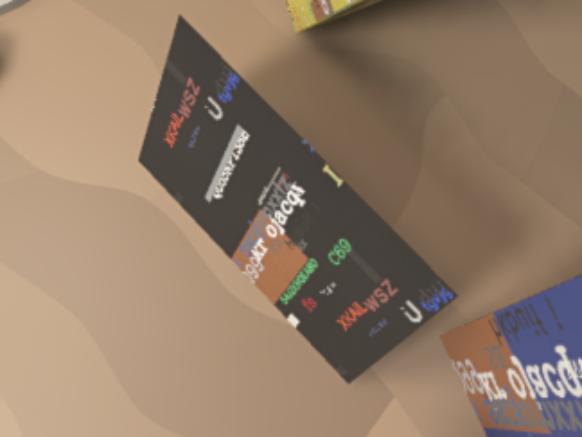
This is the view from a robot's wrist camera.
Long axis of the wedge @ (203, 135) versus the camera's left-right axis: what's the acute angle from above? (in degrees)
47
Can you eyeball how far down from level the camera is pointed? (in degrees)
75
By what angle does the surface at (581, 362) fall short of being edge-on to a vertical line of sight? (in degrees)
0
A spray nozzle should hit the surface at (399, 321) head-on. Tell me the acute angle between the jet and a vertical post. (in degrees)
64
